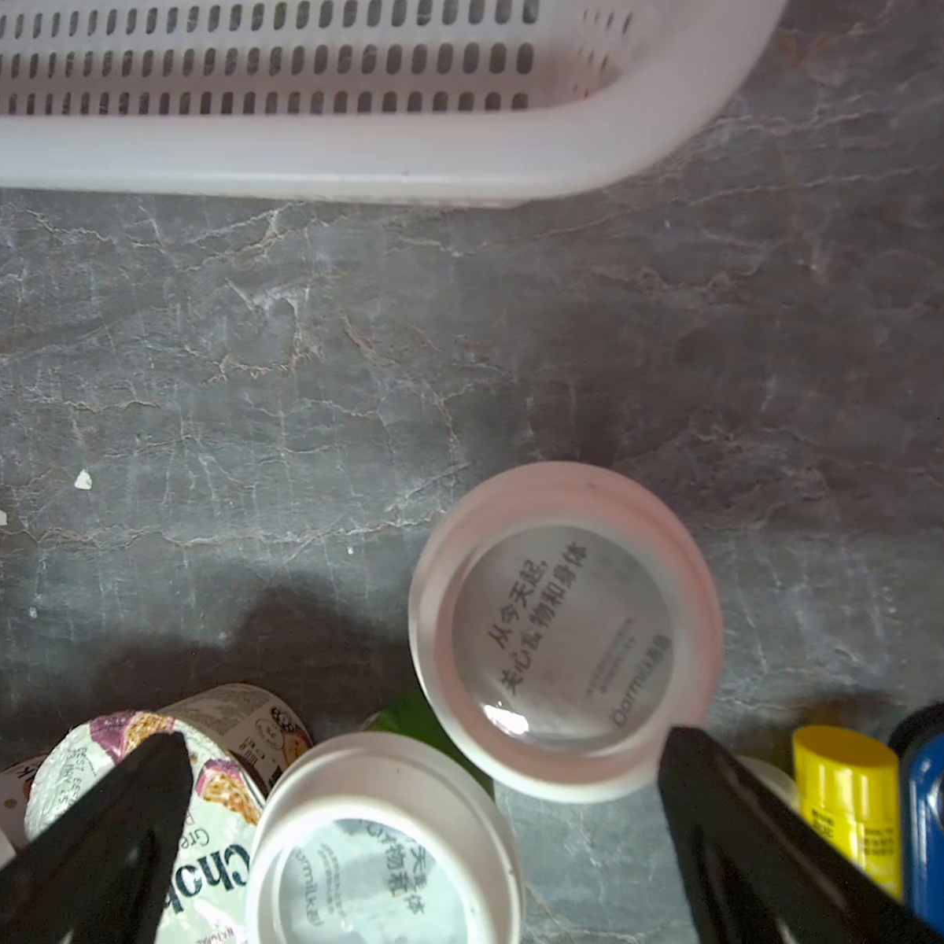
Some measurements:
For a person standing opposite the camera and facing it, which side of the foil-lidded Chobani cup located at (245, 732) is the yellow glue stick located at (843, 765) on from their point of view, left or right?
left
Seen from the wrist camera, should the robot steer its gripper left or right to retreat from the yellow glue stick located at (843, 765)?
left
